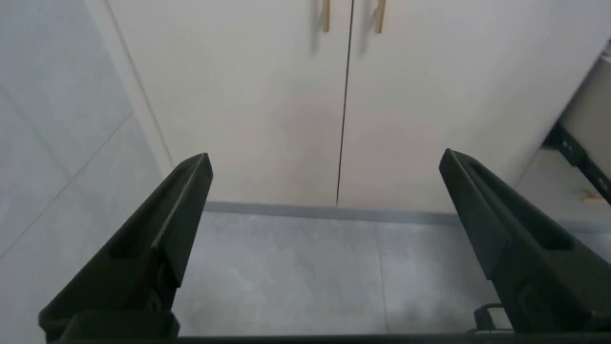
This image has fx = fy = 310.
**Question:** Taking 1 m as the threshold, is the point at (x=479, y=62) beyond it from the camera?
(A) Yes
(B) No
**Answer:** (B)

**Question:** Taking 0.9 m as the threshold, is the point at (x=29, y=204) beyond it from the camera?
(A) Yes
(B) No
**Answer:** (B)

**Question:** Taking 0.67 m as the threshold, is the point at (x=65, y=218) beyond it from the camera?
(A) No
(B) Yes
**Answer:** (A)

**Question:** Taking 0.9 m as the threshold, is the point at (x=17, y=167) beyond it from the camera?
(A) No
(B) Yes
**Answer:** (A)

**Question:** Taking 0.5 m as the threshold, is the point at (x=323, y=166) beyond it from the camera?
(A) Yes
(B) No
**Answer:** (A)

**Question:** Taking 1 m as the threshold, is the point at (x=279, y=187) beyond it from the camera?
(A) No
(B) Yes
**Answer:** (A)

